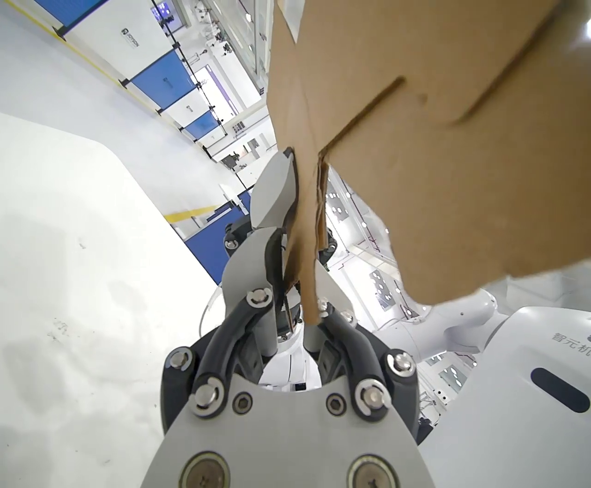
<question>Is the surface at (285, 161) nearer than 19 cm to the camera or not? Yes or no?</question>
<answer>Yes</answer>
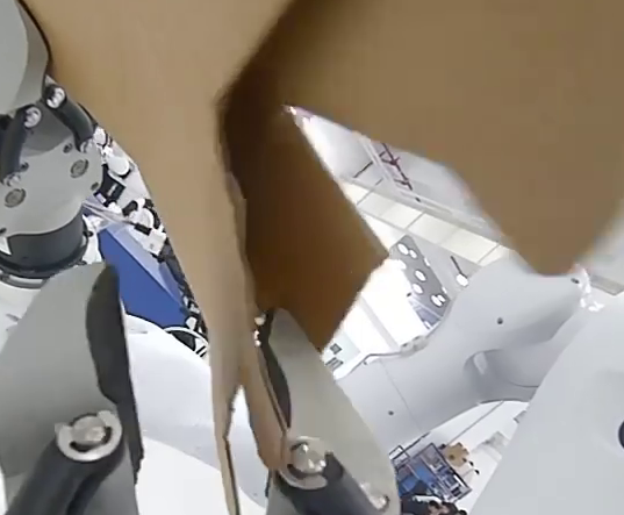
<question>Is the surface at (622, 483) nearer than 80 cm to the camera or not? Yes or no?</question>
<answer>Yes</answer>
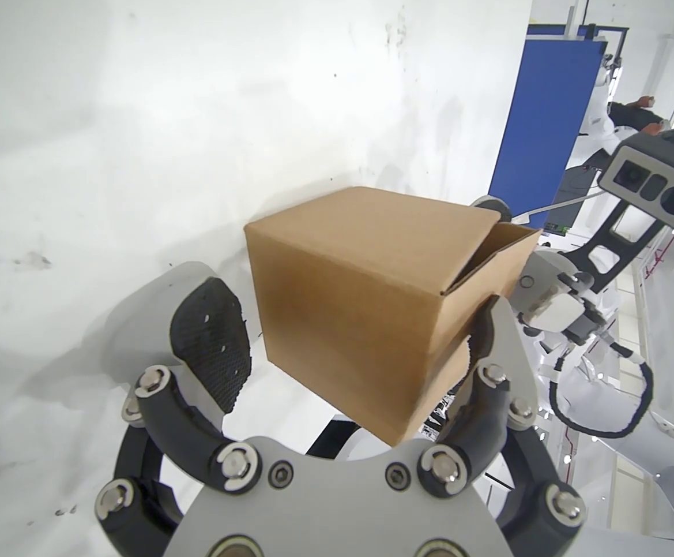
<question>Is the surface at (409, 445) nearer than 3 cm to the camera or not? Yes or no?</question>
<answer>No</answer>
